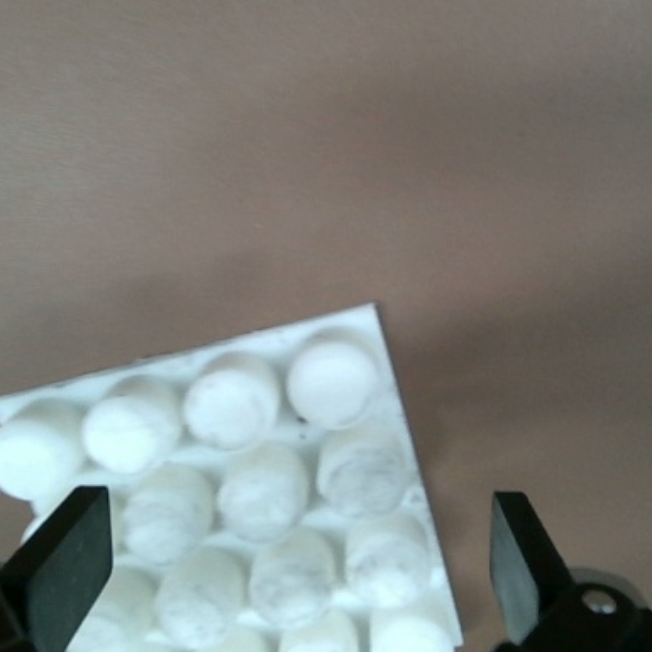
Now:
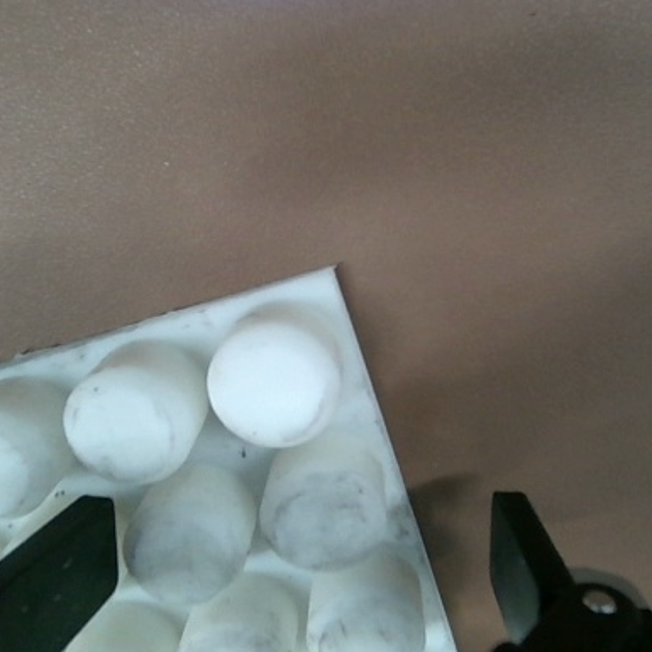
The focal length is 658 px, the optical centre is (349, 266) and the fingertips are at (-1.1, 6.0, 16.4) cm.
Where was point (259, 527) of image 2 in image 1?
[315, 487]
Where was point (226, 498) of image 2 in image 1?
[289, 467]
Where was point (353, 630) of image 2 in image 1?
[380, 564]
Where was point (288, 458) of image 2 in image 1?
[339, 438]
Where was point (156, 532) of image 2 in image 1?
[244, 488]
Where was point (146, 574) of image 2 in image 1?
[234, 519]
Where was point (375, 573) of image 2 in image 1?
[398, 522]
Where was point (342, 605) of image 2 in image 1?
[374, 545]
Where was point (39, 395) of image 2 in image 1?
[160, 388]
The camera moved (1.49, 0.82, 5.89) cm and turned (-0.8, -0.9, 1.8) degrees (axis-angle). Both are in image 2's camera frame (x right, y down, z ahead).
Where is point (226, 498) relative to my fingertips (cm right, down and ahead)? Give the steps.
Match in image 1: (289, 467)
Lens distortion: small
Without the rotation = (289, 467) rotated by (0.8, 0.9, -1.8) degrees = (306, 458)
Shift in x = 306 - 226 = 80 px
Pixels from centre = 306 - 349 = -43 px
Depth = (focal length × move right - pixels from centre × move ahead) / shift = (658 × 1.49 - (-43) × 5.89) / 80 = (980.42 - (-253.27)) / 80 = 1233.69 / 80 = 15.4 cm
Right of the camera = (x - centre x) × depth / focal length = (226 - 349) × 15.4 / 658 = -2.9 cm
Down from the camera = (y - centre y) × depth / focal length = (498 - 266) × 15.4 / 658 = 5.4 cm
Offset = (right, down, depth) - fingertips = (-2.9, 5.4, 15.4) - (-1.1, 6.0, 16.4) = (-1.8, -0.6, -1.0) cm
Between the fingers? yes
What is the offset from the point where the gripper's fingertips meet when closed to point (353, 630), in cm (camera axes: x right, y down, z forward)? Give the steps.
Match in image 1: (380, 564)
Lens distortion: small
Without the rotation = (380, 564) rotated by (0.8, 0.9, -1.8) degrees = (399, 552)
Shift in y = 552 - 630 = -78 px
Pixels from centre = 552 - 266 = 286 px
Depth = (focal length × move down - pixels from centre × move ahead) / shift = (658 × 0.82 - 286 × 5.89) / (-78) = (539.56 - 1684.54) / (-78) = -1144.98 / (-78) = 14.7 cm
Right of the camera = (x - centre x) × depth / focal length = (353 - 349) × 14.7 / 658 = 0.1 cm
Down from the camera = (y - centre y) × depth / focal length = (630 - 266) × 14.7 / 658 = 8.1 cm
Offset = (right, down, depth) - fingertips = (0.1, 8.1, 14.7) - (-1.1, 6.0, 16.4) = (1.2, 2.1, -1.7) cm
Between the fingers? no
